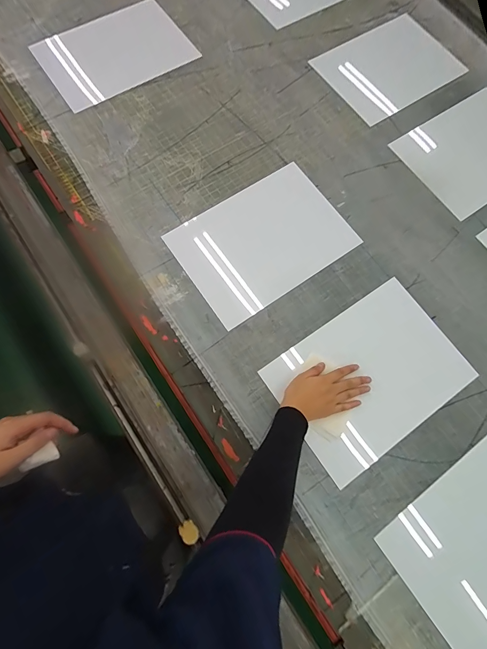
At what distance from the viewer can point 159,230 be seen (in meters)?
0.70

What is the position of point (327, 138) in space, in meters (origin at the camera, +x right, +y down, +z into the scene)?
(0.195, -0.435, 0.774)

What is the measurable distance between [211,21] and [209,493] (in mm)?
1123

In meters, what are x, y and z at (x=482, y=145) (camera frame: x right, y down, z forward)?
(0.561, -0.420, 0.775)

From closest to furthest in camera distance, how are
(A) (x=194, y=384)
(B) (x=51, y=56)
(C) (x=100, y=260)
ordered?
(A) (x=194, y=384), (C) (x=100, y=260), (B) (x=51, y=56)

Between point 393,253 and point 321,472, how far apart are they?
0.46m

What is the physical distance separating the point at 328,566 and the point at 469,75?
1.15 meters

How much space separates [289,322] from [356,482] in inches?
12.22

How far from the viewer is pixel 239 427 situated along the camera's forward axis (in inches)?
23.57

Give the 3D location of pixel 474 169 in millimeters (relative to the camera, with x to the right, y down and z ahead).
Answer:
(532, -357, 762)

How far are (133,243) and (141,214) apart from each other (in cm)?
6.6

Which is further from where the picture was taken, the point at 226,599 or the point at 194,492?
the point at 194,492

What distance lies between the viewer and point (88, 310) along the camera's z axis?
64.7 centimetres

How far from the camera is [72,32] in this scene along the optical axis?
838 millimetres

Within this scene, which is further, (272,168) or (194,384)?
(272,168)

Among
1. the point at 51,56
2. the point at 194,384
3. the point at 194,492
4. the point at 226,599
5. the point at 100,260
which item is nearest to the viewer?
the point at 226,599

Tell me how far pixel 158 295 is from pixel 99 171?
32.8cm

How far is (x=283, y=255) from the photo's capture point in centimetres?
74.1

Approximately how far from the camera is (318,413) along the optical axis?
0.59 meters

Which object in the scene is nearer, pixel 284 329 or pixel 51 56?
pixel 284 329

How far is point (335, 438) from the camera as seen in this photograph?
587mm

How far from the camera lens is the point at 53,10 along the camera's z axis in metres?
0.84

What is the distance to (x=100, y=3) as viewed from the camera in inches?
33.99
